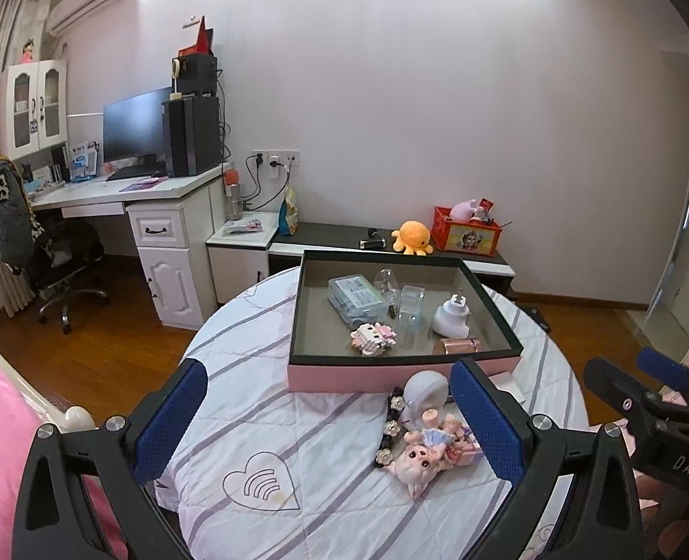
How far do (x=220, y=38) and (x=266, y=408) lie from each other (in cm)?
166.2

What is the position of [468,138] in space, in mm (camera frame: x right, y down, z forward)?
(648, -723, 1286)

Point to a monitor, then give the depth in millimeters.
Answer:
[134,125], 1104 millimeters

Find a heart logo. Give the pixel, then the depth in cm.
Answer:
(260,483), 20.6 cm

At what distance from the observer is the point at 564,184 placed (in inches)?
52.87

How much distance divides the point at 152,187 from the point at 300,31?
40.17 inches

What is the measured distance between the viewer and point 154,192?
0.942 metres

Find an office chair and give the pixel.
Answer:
[56,267]

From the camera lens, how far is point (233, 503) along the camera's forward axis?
18.5 cm

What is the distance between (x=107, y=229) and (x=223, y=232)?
3.925ft

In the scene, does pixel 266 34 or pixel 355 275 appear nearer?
pixel 355 275

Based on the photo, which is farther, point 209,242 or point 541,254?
point 541,254

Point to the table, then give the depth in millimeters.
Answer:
(286, 419), 272 millimeters

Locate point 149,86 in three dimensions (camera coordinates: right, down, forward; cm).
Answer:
(-110.7, -112.5, 112.3)

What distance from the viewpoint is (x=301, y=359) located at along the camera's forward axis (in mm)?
284

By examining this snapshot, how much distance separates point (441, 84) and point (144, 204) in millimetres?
1470

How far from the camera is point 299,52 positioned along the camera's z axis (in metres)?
1.090

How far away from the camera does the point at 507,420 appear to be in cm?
6.8

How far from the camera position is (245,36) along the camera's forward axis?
1027 mm

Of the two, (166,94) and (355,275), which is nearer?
(355,275)

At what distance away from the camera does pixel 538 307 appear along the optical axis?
5.635ft
